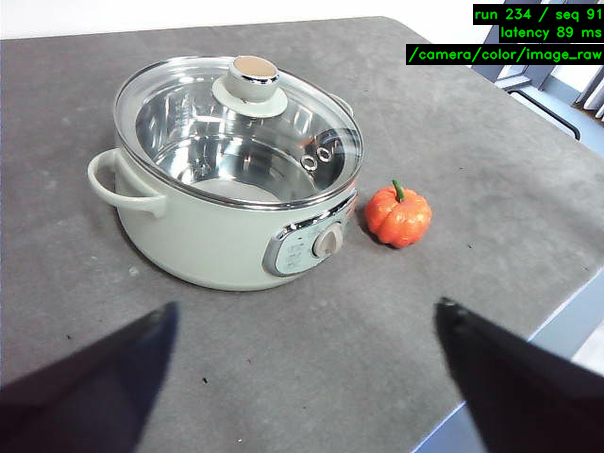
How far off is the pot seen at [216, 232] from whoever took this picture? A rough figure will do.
Roughly 363 mm.
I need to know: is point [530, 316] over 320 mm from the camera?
yes
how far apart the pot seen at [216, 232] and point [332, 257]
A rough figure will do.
That's roughly 188 mm.
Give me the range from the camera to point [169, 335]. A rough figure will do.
It's roughly 122 mm from the lens.
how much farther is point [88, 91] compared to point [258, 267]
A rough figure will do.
It's 224 mm deeper.
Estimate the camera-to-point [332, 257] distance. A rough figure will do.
515 mm, roughly.
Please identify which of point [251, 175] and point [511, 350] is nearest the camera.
I'd say point [511, 350].
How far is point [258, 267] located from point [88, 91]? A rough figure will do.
Roughly 425 mm.
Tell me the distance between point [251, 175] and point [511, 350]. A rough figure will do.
Close to 475 mm.
